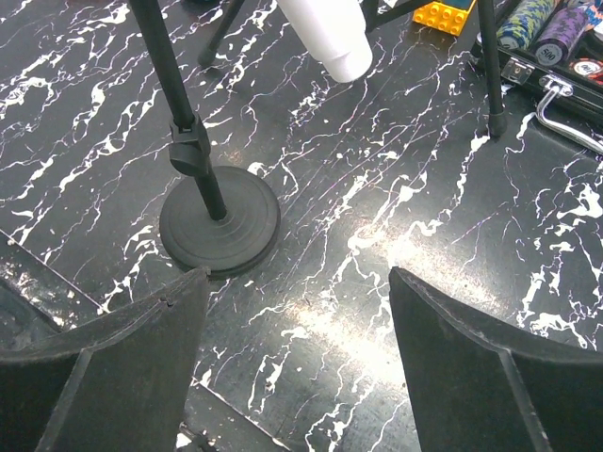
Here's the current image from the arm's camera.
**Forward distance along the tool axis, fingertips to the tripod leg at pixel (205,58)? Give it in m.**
0.355 m.

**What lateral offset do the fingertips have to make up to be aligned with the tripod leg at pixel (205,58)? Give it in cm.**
Left by 11.3 cm.

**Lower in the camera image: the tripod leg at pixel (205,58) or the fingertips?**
The fingertips.

